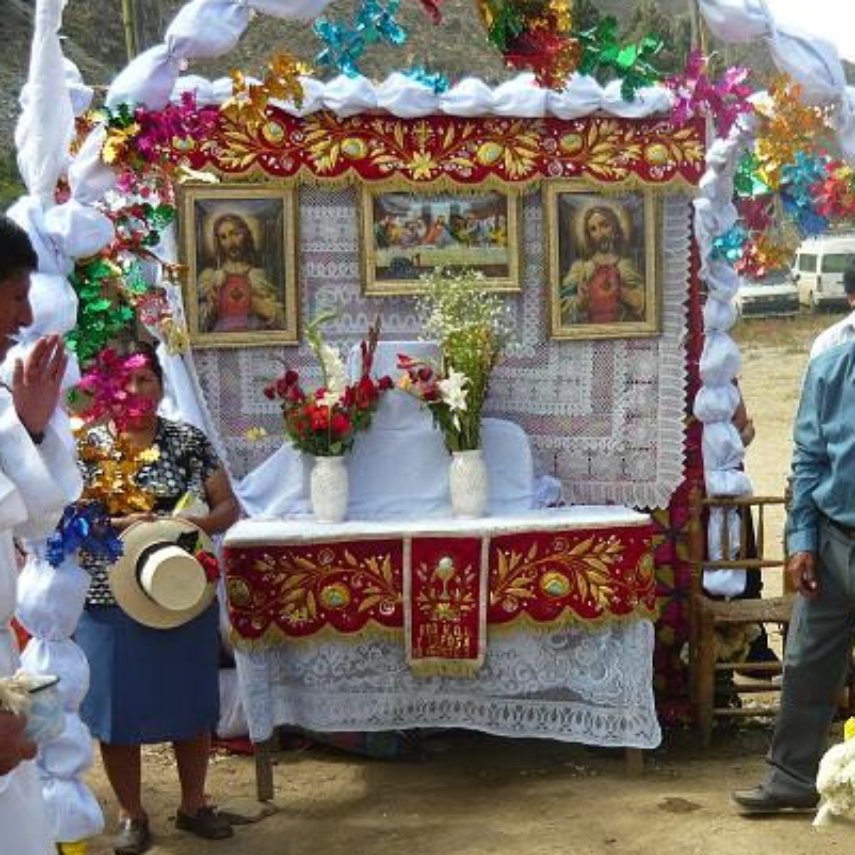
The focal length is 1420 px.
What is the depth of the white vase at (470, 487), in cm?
601.2
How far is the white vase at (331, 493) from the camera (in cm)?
593.0
